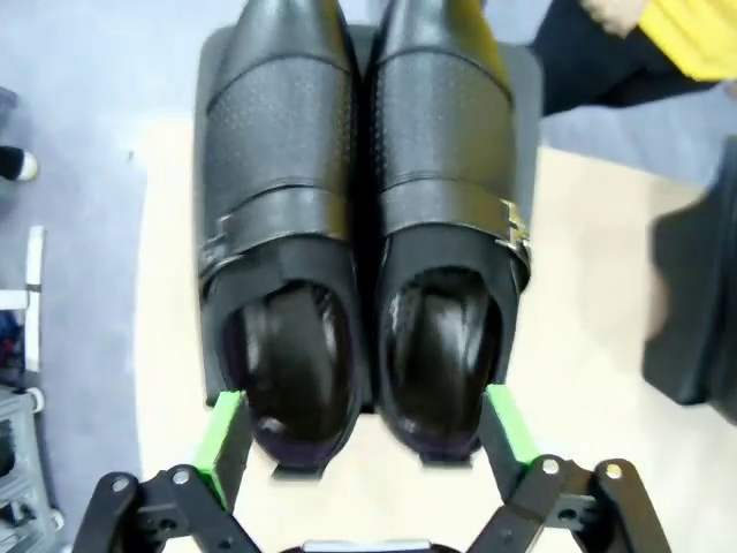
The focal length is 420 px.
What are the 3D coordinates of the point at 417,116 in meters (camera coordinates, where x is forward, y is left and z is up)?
(0.170, -0.021, 0.071)

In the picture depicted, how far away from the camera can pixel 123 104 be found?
1.218 meters

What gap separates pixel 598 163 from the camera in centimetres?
35.4

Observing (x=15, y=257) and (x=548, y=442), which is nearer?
(x=548, y=442)

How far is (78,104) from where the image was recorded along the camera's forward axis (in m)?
1.211

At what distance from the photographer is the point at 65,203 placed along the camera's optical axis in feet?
3.933

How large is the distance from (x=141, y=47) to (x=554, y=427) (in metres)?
1.673

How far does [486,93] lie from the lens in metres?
0.174

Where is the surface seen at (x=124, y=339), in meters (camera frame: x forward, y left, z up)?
(1.194, 0.789, -0.183)

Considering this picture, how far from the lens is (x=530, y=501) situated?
8.4 cm

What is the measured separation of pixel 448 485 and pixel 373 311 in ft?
0.808

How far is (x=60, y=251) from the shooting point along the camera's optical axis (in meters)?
1.190

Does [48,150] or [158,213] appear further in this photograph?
[48,150]

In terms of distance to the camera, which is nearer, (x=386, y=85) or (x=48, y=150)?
(x=386, y=85)

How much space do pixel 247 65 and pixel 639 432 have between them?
1.536ft

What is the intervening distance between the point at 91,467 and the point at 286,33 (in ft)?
5.199

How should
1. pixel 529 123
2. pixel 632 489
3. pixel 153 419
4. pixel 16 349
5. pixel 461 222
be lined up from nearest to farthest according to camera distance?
pixel 632 489
pixel 461 222
pixel 529 123
pixel 153 419
pixel 16 349

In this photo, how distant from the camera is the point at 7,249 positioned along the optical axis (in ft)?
3.851

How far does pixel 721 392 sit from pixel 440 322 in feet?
0.991

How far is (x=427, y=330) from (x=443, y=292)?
18 mm

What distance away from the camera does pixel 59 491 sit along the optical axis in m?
1.146

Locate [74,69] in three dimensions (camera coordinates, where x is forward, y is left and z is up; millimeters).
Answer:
(1208, 1165, 846)

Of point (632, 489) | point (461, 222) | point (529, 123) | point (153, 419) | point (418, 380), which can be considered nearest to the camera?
point (632, 489)
